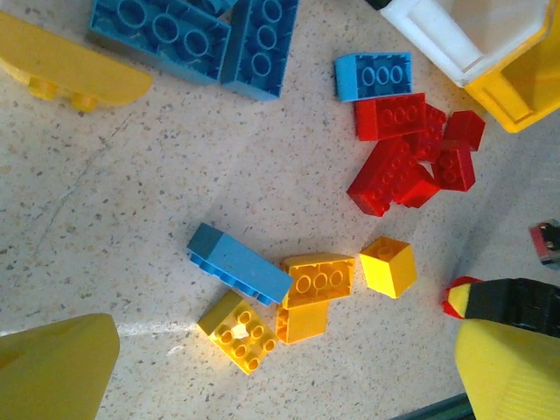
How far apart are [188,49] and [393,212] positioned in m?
0.23

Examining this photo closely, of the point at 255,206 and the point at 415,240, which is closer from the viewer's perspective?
the point at 255,206

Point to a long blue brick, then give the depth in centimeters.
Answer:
(238,263), 19.9 centimeters

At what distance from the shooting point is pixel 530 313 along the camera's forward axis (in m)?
0.29

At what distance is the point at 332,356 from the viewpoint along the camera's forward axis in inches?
11.97

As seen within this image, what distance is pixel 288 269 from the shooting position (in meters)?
0.23

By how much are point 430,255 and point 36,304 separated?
34.9 cm

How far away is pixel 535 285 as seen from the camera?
11.80 inches

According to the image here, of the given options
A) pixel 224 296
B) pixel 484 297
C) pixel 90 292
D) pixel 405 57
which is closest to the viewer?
pixel 90 292

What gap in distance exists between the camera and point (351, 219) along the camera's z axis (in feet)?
0.96

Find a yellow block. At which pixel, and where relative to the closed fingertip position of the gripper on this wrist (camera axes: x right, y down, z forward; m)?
(389,267), offset (0.089, 0.013, 0.188)

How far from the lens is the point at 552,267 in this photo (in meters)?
0.32

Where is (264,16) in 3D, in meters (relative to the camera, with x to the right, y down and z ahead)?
(-0.009, -0.111, 0.193)

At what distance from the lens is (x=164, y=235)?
20.4 cm

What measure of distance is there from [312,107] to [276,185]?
0.06 metres

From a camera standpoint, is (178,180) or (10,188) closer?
(10,188)

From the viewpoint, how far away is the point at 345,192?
0.28m

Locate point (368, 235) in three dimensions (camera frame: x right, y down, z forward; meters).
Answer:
(0.080, 0.024, 0.307)

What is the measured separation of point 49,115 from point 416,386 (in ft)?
1.44

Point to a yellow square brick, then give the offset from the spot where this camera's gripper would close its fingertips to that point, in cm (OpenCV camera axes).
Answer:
[238,331], offset (-2.8, 4.5, 12.7)
